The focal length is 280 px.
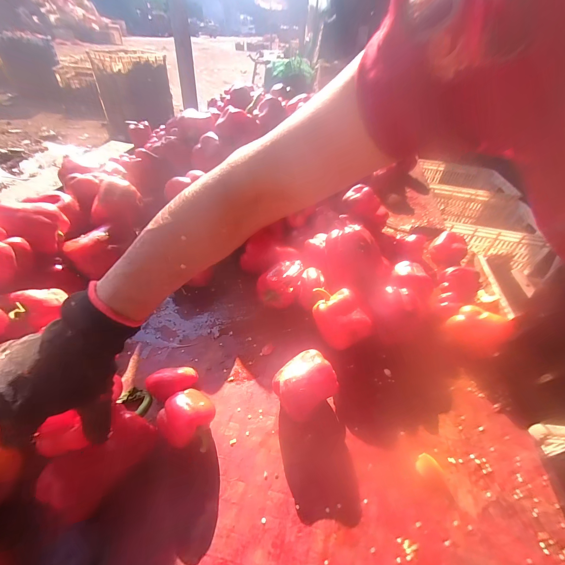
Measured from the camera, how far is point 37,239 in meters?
0.43

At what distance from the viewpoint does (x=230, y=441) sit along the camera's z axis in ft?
1.23

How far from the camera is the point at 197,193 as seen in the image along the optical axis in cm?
24.5

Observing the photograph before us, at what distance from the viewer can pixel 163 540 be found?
0.981ft

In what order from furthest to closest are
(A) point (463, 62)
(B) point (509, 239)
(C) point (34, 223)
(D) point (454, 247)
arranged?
(B) point (509, 239), (D) point (454, 247), (C) point (34, 223), (A) point (463, 62)

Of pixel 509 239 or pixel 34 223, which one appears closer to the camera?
pixel 34 223

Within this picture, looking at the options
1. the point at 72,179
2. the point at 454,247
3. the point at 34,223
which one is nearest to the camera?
the point at 34,223

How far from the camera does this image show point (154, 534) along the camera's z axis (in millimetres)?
301

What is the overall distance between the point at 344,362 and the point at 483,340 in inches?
9.74

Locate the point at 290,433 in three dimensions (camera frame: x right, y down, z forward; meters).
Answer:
(0.011, 0.211, 0.390)

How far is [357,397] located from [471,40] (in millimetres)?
426

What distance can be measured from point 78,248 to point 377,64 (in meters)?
0.50

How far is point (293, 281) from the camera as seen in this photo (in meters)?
0.55

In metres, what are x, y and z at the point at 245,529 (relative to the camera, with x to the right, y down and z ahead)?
(-0.042, 0.278, 0.314)

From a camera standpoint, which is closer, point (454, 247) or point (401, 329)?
point (401, 329)

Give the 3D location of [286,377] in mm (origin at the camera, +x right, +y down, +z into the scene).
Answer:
(6, 130, 383)

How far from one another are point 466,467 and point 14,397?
0.51 meters

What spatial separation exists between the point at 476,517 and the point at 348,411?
184 millimetres

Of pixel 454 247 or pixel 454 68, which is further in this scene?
pixel 454 247

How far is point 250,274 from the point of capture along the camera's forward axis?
0.60 meters

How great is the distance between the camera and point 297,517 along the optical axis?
0.33 m

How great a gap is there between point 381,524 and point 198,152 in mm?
710

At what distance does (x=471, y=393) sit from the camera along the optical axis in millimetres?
461
